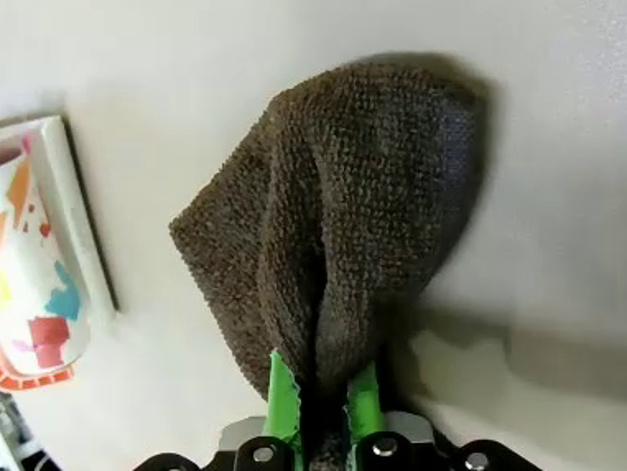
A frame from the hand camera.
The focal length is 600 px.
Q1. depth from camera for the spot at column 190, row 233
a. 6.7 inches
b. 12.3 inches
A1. a

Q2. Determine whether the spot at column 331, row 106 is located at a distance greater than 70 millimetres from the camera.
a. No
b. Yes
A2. b

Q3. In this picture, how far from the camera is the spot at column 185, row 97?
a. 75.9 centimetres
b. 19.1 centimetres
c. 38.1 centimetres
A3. b

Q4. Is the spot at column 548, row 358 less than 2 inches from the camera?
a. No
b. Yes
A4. a

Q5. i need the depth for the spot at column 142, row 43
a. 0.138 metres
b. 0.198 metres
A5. b

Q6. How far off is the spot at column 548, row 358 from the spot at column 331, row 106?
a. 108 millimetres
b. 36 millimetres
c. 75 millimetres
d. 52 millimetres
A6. c

